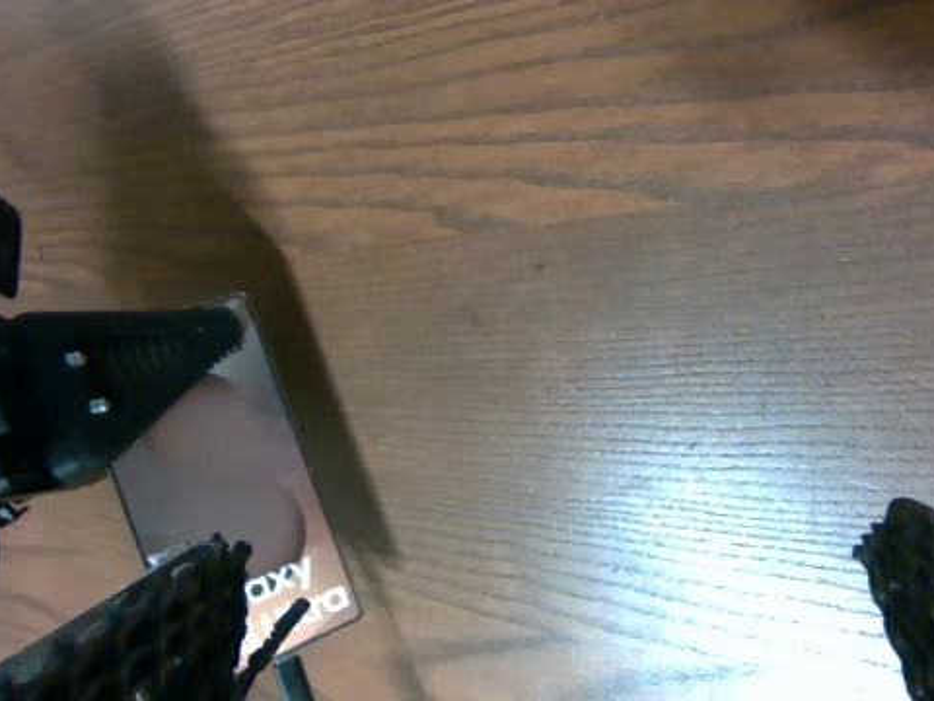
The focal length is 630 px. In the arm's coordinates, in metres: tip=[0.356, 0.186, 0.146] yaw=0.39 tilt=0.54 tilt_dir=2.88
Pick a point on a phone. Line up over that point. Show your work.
Phone: at (215, 478)
Going straight down, the gripper lands at: (718, 403)
Offset right in the image ≈ -0.216 m
Offset up in the image ≈ -0.047 m
Image right, in the arm's axes = (cos(yaw), sin(yaw)) = (cos(0.39), sin(0.39)) = (0.925, 0.380)
Image up, in the arm's axes = (-sin(yaw), cos(yaw)) = (-0.380, 0.925)
Move = offset right · image right + offset up · image up = -0.216 · (0.925, 0.380) + (-0.047) · (-0.380, 0.925) = (-0.182, -0.126) m
New position = tip + move = (0.356, 0.186) + (-0.182, -0.126) = (0.174, 0.060) m
Length of the move = √((-0.182)² + (-0.126)²) = 0.221 m
Lined up already (within 0.02 m)? 0.221 ≥ 0.02, so no
